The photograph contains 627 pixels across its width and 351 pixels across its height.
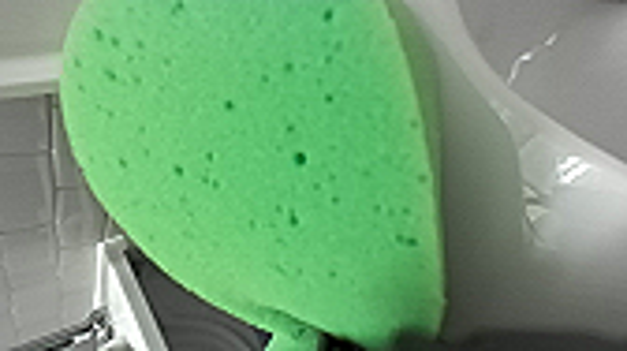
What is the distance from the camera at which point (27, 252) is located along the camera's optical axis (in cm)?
56.9

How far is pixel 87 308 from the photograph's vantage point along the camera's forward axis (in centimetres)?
74.8

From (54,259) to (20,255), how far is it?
0.055 metres

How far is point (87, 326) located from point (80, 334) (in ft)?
0.056

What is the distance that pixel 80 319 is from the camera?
2.480 feet

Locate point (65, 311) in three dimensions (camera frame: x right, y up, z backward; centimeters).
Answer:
(-53.0, -29.6, -71.6)

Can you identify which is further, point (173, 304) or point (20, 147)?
point (173, 304)

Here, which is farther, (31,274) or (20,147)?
(31,274)

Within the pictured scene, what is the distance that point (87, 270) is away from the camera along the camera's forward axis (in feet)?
2.232

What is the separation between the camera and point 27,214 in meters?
0.524

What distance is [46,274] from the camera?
2.043ft

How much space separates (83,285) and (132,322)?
0.706 ft

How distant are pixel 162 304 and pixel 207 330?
11.6 centimetres

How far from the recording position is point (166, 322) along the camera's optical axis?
0.702 metres

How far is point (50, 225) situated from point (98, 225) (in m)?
0.077

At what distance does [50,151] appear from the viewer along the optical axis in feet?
1.572

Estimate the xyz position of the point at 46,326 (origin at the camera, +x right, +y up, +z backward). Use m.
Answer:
(-0.567, -0.326, -0.710)

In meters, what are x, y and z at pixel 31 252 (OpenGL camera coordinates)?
(-0.484, -0.131, -0.573)

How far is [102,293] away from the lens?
69.9cm

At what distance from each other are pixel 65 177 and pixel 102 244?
18.9 centimetres

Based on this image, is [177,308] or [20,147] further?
[177,308]
